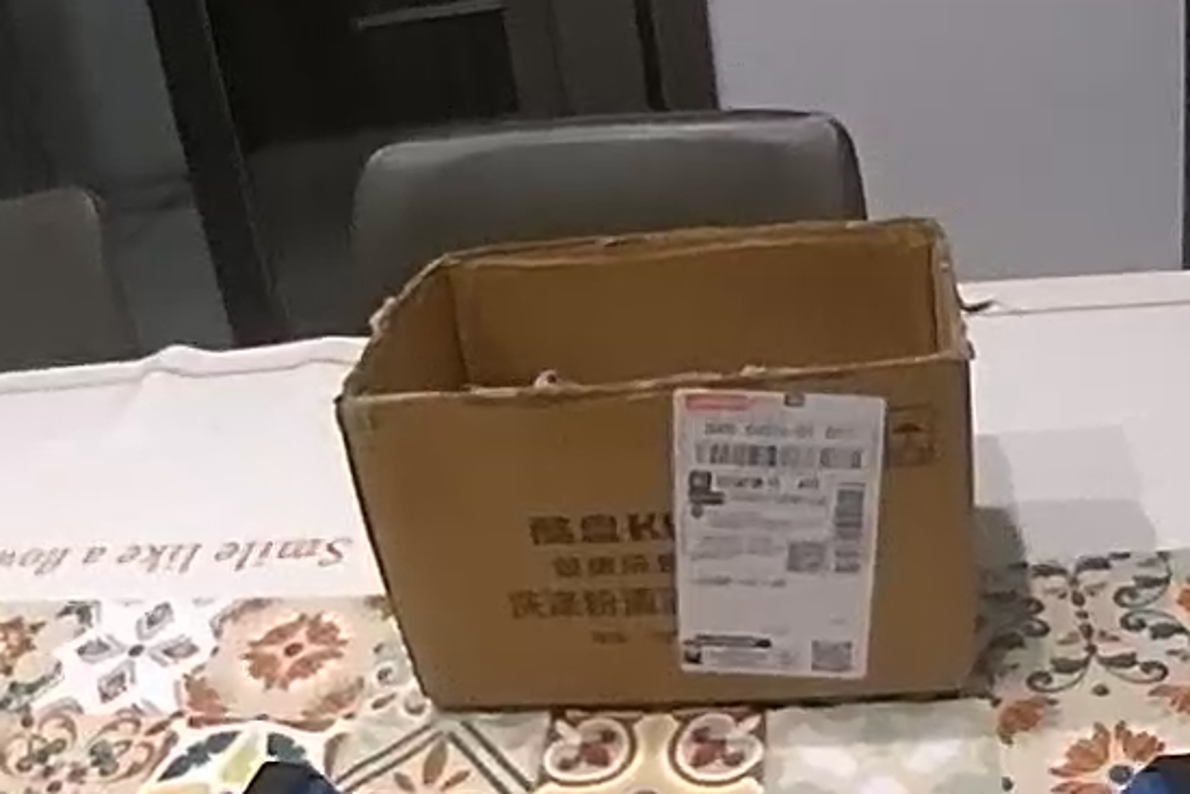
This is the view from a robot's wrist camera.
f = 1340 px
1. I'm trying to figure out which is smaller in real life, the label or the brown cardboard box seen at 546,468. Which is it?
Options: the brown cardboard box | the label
the label
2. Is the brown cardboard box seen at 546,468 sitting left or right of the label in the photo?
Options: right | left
left
